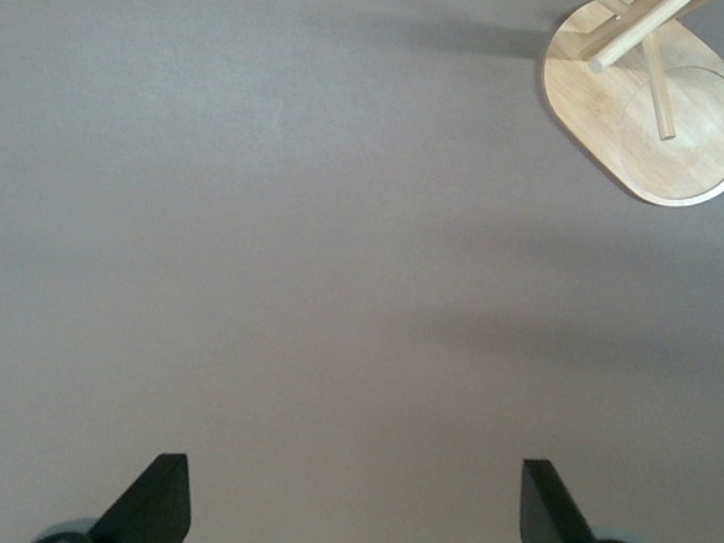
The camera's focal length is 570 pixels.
1. how far away is the spot at pixel (555, 323) from the camera in this shot
The spot at pixel (555, 323) sits about 22 inches away.
2. How far is the spot at pixel (310, 448) located from the spot at pixel (276, 273)?
Estimated: 8 inches.
3. How far away does the spot at pixel (307, 364) sit from the point where this was shot?
Around 24 inches.
4. How far is the spot at pixel (365, 467) from where the picture was taken?
Approximately 24 inches.
5. Distance of the spot at pixel (460, 254) from camera < 9 inches?
No
6. What is the distance between the camera and the spot at pixel (310, 448)?
The depth is 24 inches.
7. distance from the spot at pixel (307, 364) to the spot at pixel (365, 467)?
It's about 5 inches.
